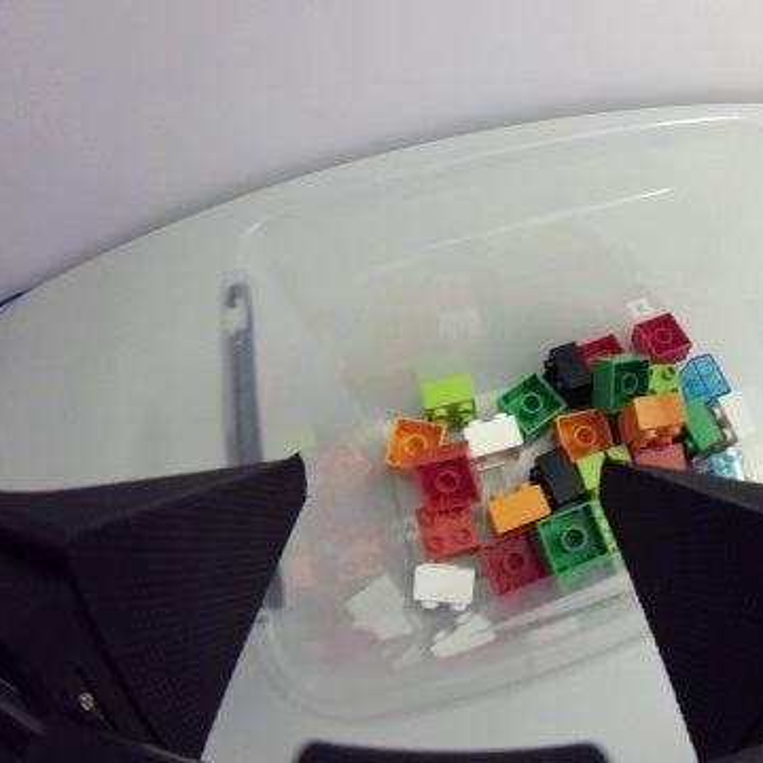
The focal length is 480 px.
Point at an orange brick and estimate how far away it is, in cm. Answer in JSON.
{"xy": [581, 427], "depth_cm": 27.9}
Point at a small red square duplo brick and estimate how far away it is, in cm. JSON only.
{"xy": [444, 469], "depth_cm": 26.2}
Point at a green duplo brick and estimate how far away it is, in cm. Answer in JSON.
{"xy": [619, 369], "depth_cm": 28.3}
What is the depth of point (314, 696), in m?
0.096
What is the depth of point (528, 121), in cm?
51.1
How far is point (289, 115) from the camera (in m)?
0.428
